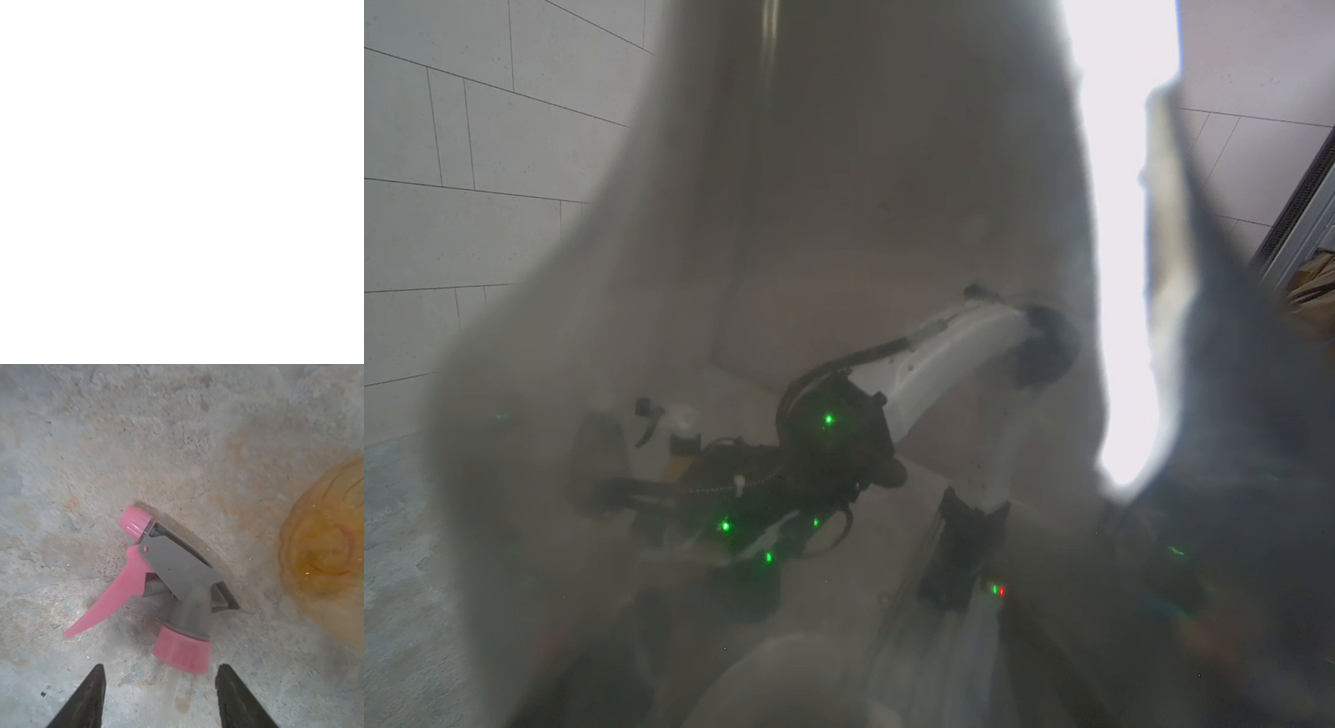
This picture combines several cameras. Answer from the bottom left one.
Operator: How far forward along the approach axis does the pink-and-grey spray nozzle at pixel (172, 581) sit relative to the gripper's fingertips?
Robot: 31 millimeters.
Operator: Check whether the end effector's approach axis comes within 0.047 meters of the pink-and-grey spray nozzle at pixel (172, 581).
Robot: Yes.
